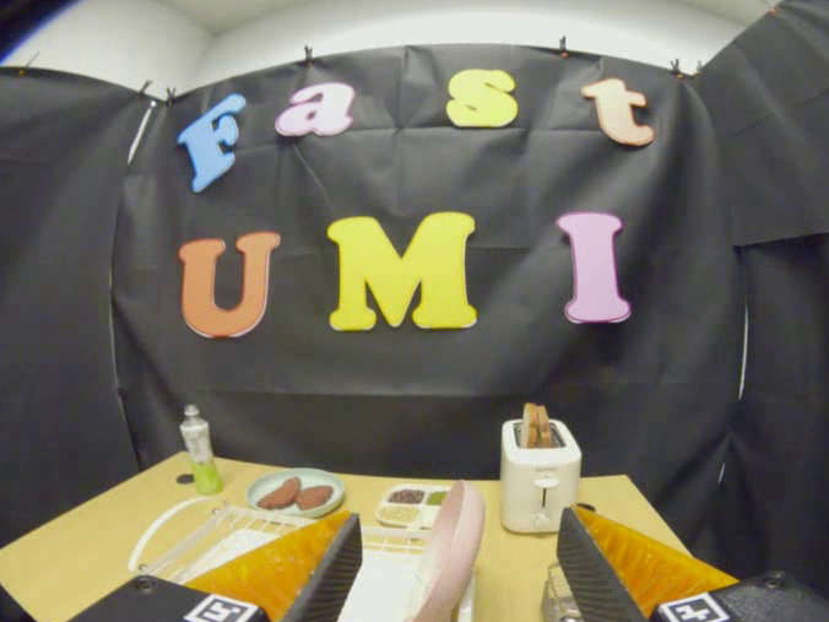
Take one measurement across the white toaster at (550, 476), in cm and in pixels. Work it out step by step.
Physical span ≈ 12.9 cm
Edge pixels: (500, 476), (579, 476)
Apparent span = 579 - 500 = 79 px
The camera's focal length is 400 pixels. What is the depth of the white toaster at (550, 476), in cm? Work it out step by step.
Distance from the camera = focal length · physical span / apparent span = 400 · 12.9 / 79 = 65.3 cm
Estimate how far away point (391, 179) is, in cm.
84.6
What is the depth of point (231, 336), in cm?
88.0
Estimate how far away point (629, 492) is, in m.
0.735
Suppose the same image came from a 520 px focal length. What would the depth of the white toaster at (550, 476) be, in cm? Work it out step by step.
Distance from the camera = focal length · physical span / apparent span = 520 · 12.9 / 79 = 84.9 cm
